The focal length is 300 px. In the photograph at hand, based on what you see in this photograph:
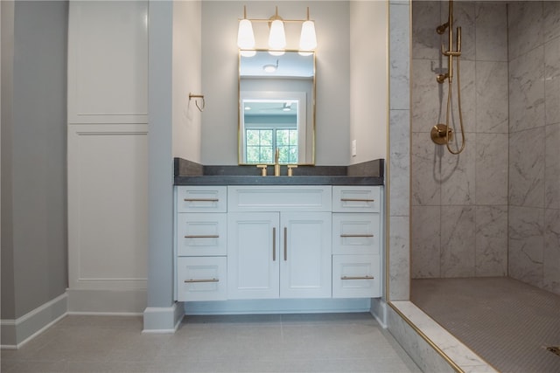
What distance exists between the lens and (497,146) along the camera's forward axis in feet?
7.97

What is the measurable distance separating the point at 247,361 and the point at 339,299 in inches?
31.0

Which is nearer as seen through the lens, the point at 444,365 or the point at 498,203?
the point at 444,365

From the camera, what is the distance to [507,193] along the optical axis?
96.3 inches

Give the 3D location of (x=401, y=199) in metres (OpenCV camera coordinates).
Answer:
(0.71, 0.08, 1.76)

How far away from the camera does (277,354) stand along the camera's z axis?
150 cm

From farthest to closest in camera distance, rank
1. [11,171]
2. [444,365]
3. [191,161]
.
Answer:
[191,161], [11,171], [444,365]

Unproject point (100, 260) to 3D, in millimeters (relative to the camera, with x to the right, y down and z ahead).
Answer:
(-1213, 502, 2020)

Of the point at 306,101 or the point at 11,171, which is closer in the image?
the point at 11,171

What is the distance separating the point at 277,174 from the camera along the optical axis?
2.25 metres

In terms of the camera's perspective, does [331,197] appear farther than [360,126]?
No

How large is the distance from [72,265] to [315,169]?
6.05ft

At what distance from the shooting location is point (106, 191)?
2012 millimetres

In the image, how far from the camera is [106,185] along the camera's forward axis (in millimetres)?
2012

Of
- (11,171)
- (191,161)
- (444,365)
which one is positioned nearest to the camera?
(444,365)

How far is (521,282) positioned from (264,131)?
2311mm

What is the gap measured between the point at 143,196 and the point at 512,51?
304 centimetres

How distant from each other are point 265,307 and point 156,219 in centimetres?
91

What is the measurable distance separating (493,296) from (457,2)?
227 cm

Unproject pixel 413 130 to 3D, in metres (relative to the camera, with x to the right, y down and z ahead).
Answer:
(1.06, -0.45, 2.39)

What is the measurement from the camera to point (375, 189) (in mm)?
1796

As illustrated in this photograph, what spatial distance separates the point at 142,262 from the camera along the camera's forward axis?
2029mm

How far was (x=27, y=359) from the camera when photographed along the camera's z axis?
1452 millimetres
